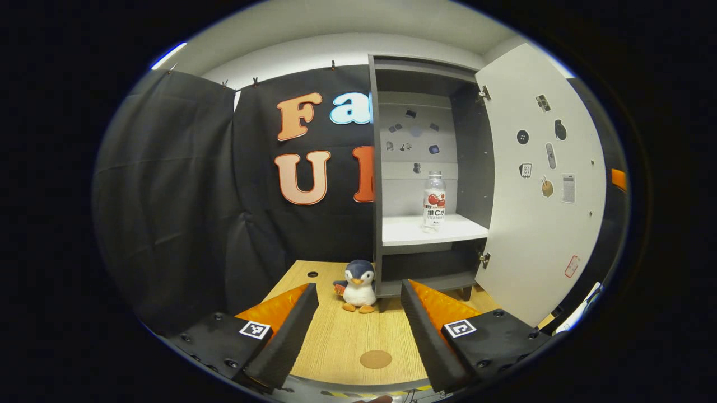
Question: Which is closer to the camera if you compare the surface at (284,130) and the plush penguin seen at (358,285)?
a. the plush penguin seen at (358,285)
b. the surface at (284,130)
Answer: a

Question: Please estimate how far the wooden table seen at (336,336) lies from the plush penguin seen at (358,285).
a. 15.5 in
b. 3.1 in
c. 5.4 in
d. 9.1 in
Answer: d

Question: Is the grey cabinet seen at (380,168) out past 9 in from the camera?
a. Yes
b. No
Answer: a

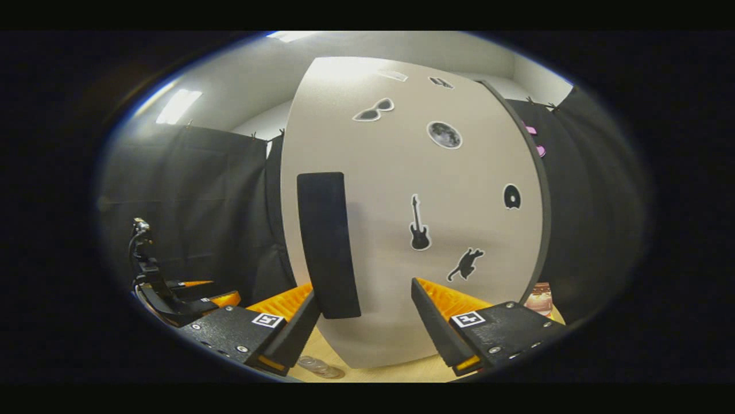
Question: Which is closer to the camera if you compare the small square coded marker seen at (264,319) and the cabinet door seen at (413,218)?
a. the small square coded marker
b. the cabinet door
Answer: a

Question: Please estimate how far the small square coded marker seen at (264,319) lies from the cabinet door seen at (413,218).
a. 8.0 in
b. 4.0 in
c. 2.8 in
d. 5.7 in
Answer: d

Question: Is the surface at (432,133) out past 8 in from the camera?
a. Yes
b. No
Answer: b

